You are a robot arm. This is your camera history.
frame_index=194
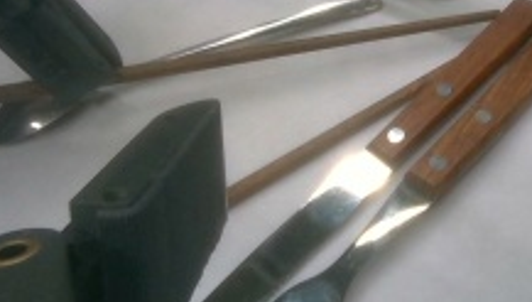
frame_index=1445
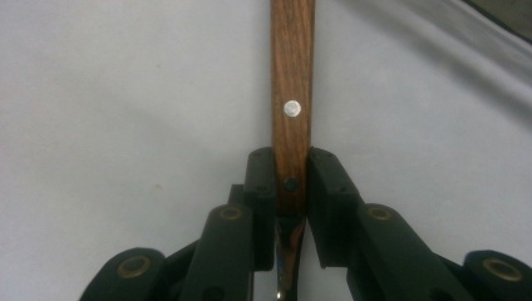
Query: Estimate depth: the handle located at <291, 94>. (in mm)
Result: Approx. 80 mm.
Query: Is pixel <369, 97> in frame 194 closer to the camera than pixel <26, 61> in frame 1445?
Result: No.
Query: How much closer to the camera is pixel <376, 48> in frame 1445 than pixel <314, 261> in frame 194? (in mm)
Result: 70 mm.
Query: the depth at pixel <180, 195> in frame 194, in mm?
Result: Approx. 81 mm.
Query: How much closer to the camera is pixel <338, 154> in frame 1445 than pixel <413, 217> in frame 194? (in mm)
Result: 66 mm.
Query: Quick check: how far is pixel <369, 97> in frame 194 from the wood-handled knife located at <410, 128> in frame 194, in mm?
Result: Approx. 31 mm.
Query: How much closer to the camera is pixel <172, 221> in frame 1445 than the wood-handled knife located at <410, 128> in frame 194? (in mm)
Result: 73 mm.
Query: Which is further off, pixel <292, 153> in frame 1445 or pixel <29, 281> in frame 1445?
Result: Pixel <29, 281> in frame 1445.
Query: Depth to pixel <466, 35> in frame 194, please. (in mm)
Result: Approx. 222 mm.
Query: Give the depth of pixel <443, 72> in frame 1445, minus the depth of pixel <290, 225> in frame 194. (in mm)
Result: -79 mm.
